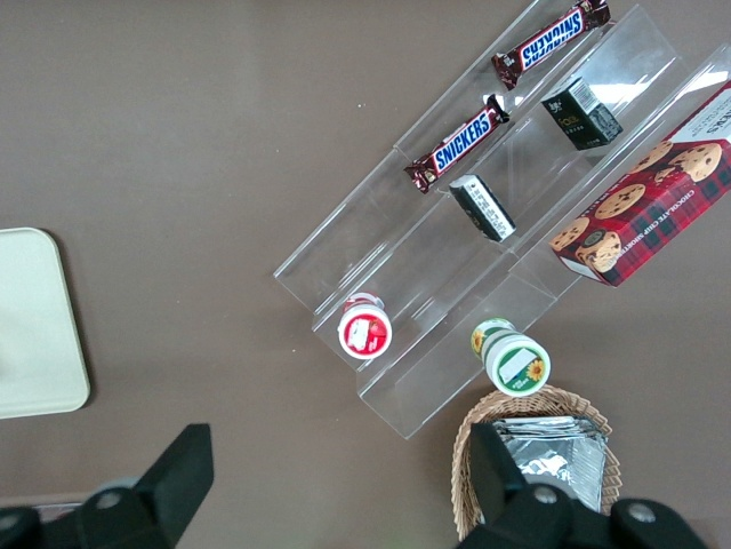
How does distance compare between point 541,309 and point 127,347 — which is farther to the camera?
point 127,347

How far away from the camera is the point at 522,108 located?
554 millimetres

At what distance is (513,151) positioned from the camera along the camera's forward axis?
581 millimetres

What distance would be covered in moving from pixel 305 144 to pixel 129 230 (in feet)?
0.83

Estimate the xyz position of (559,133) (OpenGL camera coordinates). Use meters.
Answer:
(0.236, 0.174, -0.576)

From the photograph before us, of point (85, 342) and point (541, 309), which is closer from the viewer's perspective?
point (541, 309)

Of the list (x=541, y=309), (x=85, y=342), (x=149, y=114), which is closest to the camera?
(x=541, y=309)

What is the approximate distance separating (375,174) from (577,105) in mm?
245

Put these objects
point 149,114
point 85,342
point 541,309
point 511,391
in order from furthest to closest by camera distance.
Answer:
point 85,342 > point 149,114 > point 541,309 > point 511,391

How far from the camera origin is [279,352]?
625 mm

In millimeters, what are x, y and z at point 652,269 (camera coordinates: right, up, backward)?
(379, 2, -618)

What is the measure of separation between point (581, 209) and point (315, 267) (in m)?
0.34

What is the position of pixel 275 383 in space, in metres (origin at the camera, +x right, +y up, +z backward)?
(-0.135, -0.157, -0.632)

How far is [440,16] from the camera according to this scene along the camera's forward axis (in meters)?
0.56

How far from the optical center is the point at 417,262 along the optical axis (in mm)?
608

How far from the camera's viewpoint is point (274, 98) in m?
0.57

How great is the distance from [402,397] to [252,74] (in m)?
0.44

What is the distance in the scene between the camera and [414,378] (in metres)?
0.58

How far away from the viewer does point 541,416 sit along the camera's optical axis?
0.62 m

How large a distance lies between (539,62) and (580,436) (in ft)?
1.50

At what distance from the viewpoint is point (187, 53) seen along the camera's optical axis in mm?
558

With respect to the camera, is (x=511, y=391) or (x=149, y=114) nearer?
(x=511, y=391)

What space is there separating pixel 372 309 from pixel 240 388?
0.31 m
